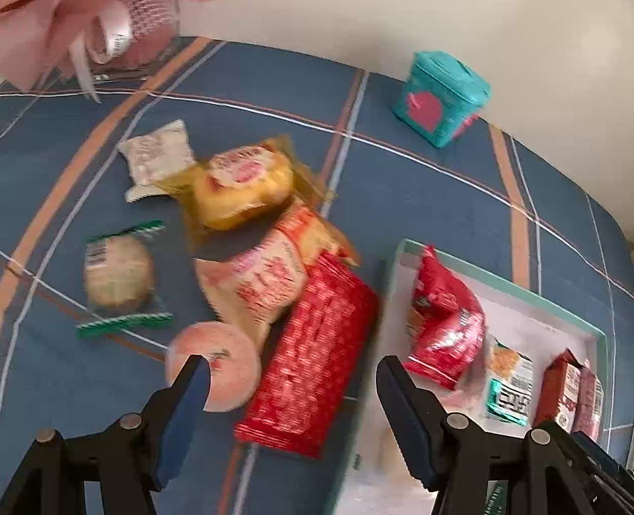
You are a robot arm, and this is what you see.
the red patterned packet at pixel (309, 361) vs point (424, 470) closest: Point (424, 470)
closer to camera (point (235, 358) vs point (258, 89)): Point (235, 358)
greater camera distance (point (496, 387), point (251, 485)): Point (496, 387)
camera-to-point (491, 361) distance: 7.1 inches
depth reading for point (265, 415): 5.7 inches
